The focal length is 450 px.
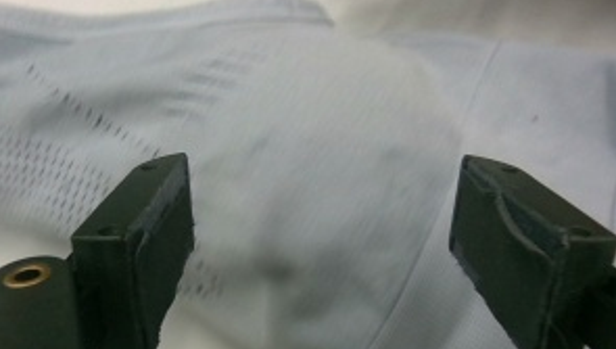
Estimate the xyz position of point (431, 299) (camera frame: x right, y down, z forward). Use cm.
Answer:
(3.7, 3.8, 13.5)

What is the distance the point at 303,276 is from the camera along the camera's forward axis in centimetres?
14.2

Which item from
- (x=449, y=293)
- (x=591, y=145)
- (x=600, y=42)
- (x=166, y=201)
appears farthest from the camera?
(x=600, y=42)

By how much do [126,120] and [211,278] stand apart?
7.8 cm

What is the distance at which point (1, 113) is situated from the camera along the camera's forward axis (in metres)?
0.183

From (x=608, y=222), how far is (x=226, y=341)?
5.51 inches

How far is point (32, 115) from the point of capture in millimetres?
181

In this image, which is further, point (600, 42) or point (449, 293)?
point (600, 42)

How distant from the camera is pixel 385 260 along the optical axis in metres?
0.144

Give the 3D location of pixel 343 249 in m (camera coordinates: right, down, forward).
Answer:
(0.011, 0.024, 0.145)

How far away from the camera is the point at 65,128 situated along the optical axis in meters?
0.180

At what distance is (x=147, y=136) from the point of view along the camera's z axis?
17.6 cm

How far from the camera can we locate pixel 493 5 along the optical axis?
0.254 m

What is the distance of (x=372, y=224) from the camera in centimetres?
14.9

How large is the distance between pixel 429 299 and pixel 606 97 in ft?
0.410

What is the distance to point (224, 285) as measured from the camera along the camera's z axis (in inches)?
5.69

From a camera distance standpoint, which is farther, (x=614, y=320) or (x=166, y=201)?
(x=166, y=201)

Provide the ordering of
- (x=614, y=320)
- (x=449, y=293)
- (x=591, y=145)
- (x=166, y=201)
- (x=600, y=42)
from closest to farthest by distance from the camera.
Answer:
(x=614, y=320)
(x=166, y=201)
(x=449, y=293)
(x=591, y=145)
(x=600, y=42)

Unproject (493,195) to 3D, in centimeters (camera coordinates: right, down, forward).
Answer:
(3.8, 0.4, 9.5)

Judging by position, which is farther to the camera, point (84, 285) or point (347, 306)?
point (347, 306)

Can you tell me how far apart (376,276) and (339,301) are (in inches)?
0.56

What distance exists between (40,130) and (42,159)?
1.4cm

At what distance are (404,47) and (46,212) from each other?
0.594 feet
